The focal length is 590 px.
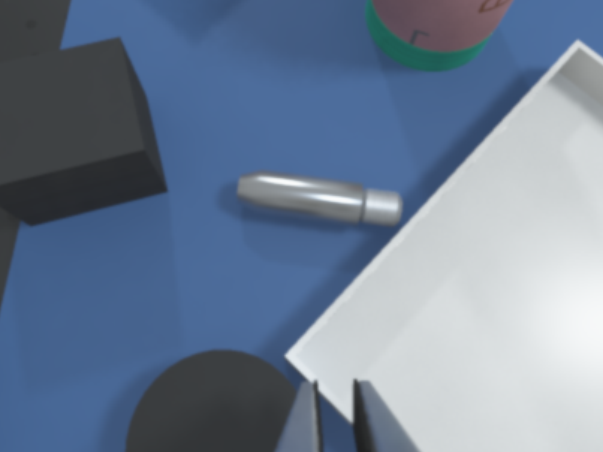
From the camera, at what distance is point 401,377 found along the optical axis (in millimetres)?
194

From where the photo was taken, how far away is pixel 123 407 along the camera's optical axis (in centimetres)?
19.1

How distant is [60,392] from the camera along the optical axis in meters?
0.191

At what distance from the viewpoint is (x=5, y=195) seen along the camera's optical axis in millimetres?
174

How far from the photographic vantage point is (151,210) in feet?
0.681

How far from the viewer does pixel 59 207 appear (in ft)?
0.638

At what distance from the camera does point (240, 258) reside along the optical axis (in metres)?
0.205

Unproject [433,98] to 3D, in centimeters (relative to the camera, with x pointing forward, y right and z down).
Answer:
(22.3, 5.0, -4.9)

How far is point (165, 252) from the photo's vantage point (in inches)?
8.03
